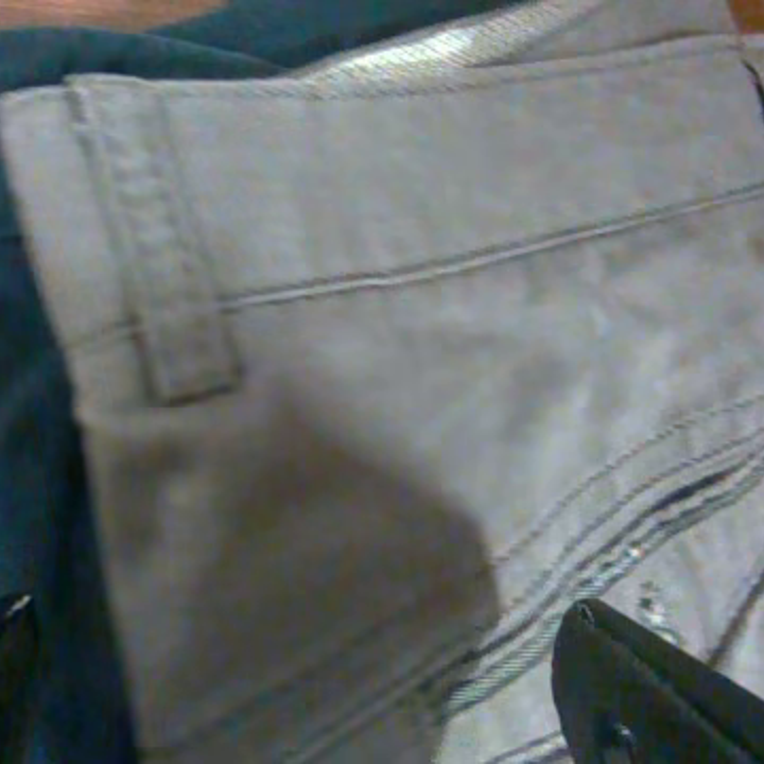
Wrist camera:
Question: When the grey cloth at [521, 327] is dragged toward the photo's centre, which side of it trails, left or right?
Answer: Right.

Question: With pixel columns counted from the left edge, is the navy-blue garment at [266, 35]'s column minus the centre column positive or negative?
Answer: Negative.

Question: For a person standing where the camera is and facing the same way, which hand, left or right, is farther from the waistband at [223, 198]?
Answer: Right.

